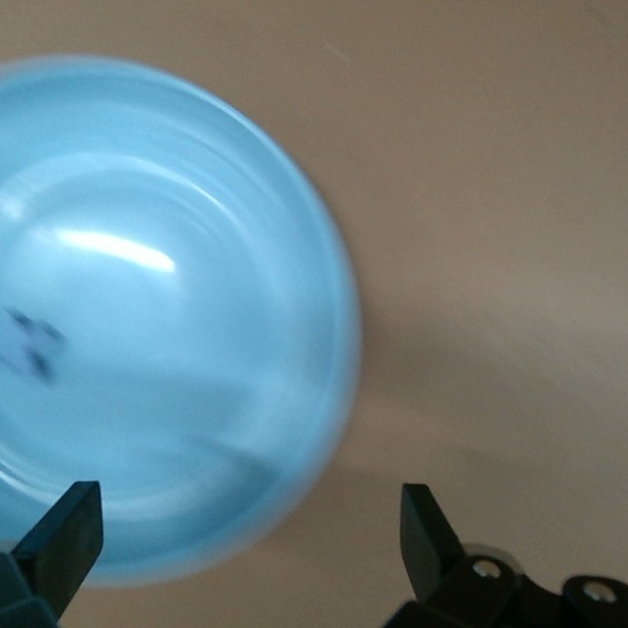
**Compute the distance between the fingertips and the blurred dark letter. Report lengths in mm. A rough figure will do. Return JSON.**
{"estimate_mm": 117}

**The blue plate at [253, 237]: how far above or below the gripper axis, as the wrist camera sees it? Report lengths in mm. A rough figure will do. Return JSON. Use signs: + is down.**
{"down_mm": -92}

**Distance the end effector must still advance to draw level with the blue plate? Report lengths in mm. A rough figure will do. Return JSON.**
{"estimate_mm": 52}

